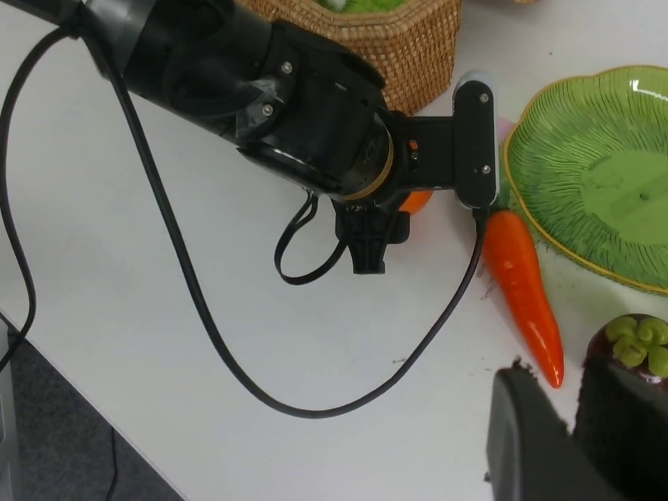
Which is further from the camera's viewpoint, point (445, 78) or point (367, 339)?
point (445, 78)

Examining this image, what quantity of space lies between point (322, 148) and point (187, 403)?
272mm

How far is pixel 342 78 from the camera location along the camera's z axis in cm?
29.9

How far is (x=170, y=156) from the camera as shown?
0.635m

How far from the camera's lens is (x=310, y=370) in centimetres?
49.4

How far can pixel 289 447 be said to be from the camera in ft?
1.511

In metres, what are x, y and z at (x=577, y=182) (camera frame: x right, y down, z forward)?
(0.220, -0.061, 0.583)

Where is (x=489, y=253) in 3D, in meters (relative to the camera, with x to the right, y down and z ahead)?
(0.126, 0.003, 0.517)

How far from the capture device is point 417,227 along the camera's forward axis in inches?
22.30

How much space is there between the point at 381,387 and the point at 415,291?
9.1 cm

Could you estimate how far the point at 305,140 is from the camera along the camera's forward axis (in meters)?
0.298

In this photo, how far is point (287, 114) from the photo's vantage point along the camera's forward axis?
0.295 metres

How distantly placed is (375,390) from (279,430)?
7.9cm

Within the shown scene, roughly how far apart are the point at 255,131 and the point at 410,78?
340 mm

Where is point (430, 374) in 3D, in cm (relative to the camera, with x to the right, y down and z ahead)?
(7.4, 9.6, 48.7)

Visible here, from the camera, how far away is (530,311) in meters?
0.484

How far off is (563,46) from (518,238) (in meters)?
0.295

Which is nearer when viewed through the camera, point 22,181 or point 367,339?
point 367,339

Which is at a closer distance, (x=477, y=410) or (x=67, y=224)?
(x=477, y=410)

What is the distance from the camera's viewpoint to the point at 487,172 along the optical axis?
1.325 feet

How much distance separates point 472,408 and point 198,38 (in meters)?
0.328
